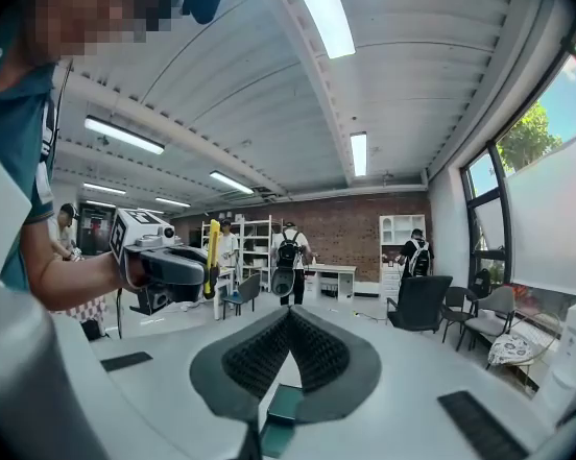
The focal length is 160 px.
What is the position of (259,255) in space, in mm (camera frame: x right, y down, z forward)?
(-952, 835, 5126)

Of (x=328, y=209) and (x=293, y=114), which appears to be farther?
(x=328, y=209)

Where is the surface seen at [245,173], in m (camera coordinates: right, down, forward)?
(-1.087, -1.448, 3.824)

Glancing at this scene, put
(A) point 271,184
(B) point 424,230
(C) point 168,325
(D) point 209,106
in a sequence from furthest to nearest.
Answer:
(A) point 271,184 > (B) point 424,230 > (C) point 168,325 > (D) point 209,106

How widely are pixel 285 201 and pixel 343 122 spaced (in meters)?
3.332

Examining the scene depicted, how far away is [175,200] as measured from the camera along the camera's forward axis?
586.6 centimetres

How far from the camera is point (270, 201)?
212.58 inches

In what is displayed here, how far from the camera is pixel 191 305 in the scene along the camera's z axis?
3.048 meters

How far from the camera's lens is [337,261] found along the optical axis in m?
4.558

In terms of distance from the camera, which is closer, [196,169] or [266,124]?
[266,124]

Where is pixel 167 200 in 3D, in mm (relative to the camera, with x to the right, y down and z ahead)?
(-5040, -1208, 5562)

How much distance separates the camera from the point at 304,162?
138.93 inches

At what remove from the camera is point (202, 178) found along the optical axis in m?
4.329

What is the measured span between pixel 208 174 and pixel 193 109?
2486 mm

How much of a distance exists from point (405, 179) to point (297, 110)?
3.890 meters

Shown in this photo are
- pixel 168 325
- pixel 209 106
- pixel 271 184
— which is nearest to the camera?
pixel 209 106

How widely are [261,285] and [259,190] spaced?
317.3 centimetres

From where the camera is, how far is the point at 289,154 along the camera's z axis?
3235mm

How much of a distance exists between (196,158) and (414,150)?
484.4 centimetres

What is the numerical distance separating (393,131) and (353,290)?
368.8 cm

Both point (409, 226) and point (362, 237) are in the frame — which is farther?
point (362, 237)

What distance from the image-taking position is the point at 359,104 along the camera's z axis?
1747mm

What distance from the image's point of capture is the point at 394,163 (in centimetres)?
319.2
